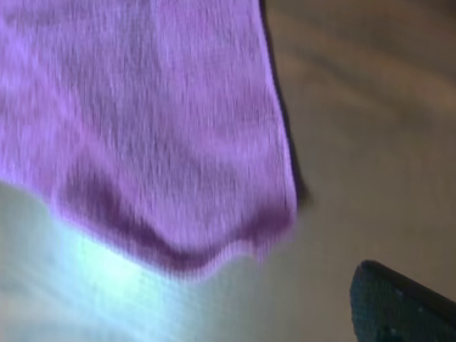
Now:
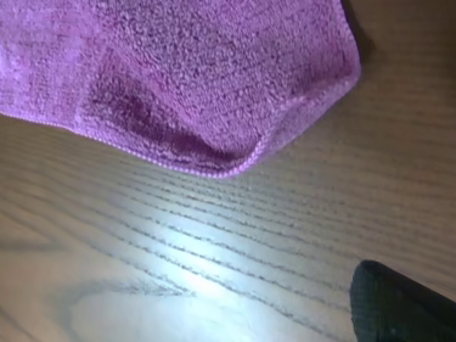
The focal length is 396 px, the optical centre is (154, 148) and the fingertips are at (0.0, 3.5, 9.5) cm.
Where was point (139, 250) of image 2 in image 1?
[95, 304]
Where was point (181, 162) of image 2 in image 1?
[144, 252]
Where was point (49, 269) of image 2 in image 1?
[9, 306]
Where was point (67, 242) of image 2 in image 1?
[28, 286]
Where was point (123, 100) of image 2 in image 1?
[98, 194]
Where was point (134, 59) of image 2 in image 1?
[112, 162]
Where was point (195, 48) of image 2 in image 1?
[167, 170]
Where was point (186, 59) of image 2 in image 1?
[159, 179]
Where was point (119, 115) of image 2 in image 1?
[94, 205]
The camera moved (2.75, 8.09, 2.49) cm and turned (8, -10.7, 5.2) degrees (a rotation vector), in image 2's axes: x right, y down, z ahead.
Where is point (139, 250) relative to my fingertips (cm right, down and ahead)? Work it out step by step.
In image 1: (95, 304)
Lens distortion: small
With the camera's turn undone = (95, 304) rotated by (-8, 10.7, -5.2) degrees = (186, 372)
Parallax in y = 372 - 250 = 122 px
Pixels from centre = 372 - 148 = 224 px
Depth = (focal length · move down - pixels from centre · move ahead) / parallax = (396 · 8.09 - 224 · 2.49) / 122 = (3203.64 - 557.76) / 122 = 2645.88 / 122 = 21.7 cm
Right of the camera = (x - centre x) · depth / focal length = (139 - 154) · 21.7 / 396 = -0.8 cm
Down from the camera = (y - centre y) · depth / focal length = (250 - 148) · 21.7 / 396 = 5.6 cm
Offset = (right, down, depth) - fingertips = (-0.8, 5.6, 21.7) - (0.0, 3.5, 9.5) = (-0.8, 2.1, 12.2) cm
If I closed now, would that point be between the fingertips? no
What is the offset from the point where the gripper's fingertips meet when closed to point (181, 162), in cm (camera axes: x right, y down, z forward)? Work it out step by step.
In image 1: (144, 252)
Lens distortion: small
With the camera's turn undone = (144, 252) rotated by (-8, 10.7, -5.2) degrees = (233, 313)
Parallax in y = 313 - 162 = 151 px
Pixels from centre = 313 - 148 = 165 px
Depth = (focal length · move down - pixels from centre · move ahead) / parallax = (396 · 8.09 - 165 · 2.49) / 151 = (3203.64 - 410.85) / 151 = 2792.79 / 151 = 18.5 cm
Right of the camera = (x - centre x) · depth / focal length = (181 - 154) · 18.5 / 396 = 1.3 cm
Down from the camera = (y - centre y) · depth / focal length = (162 - 148) · 18.5 / 396 = 0.7 cm
Offset = (right, down, depth) - fingertips = (1.3, 0.7, 18.5) - (0.0, 3.5, 9.5) = (1.3, -2.8, 9.0) cm
If I closed now, would that point be between the fingertips? no
